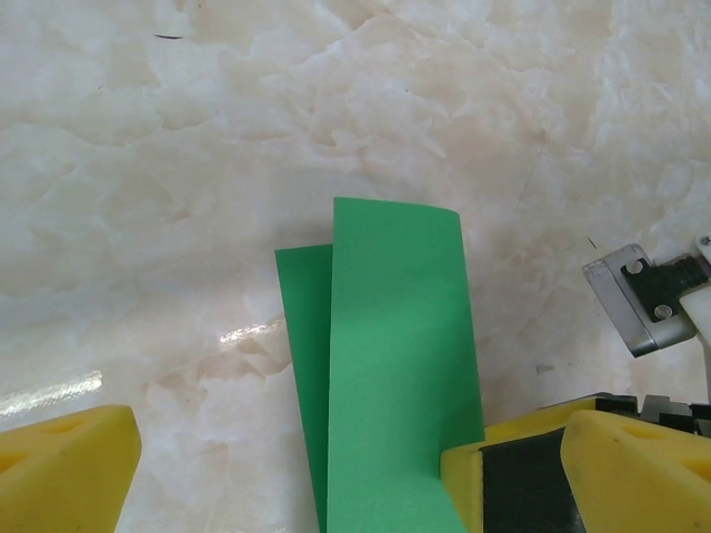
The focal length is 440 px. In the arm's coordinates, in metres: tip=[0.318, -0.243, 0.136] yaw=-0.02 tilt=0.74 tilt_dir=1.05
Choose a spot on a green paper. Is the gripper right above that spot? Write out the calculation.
Green paper: at (304, 267)
Where the gripper would land: (246, 384)
Error right in the picture ≈ 0.027 m
Error up in the picture ≈ 0.059 m
Picture right, in the arm's axes = (cos(yaw), sin(yaw)) = (cos(-0.02), sin(-0.02)) = (1.000, -0.020)
Picture up, in the arm's axes = (-sin(yaw), cos(yaw)) = (0.020, 1.000)
Move = error right * picture right + error up * picture up = 0.027 * (1.000, -0.020) + 0.059 * (0.020, 1.000) = (0.028, 0.058) m
Goal = tip + move = (0.318, -0.243) + (0.028, 0.058) = (0.346, -0.185) m
Distance to move = sqrt(0.028^2 + 0.058^2) = 0.064 m
Lined up (within 0.02 m)? 0.064 >= 0.02, so no
